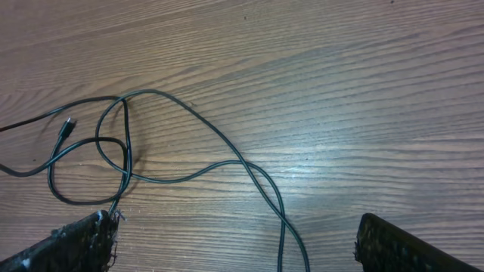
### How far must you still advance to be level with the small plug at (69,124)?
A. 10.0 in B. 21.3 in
A

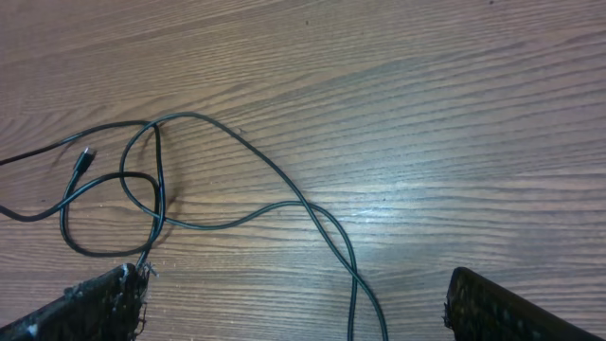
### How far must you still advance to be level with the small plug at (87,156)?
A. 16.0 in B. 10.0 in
B

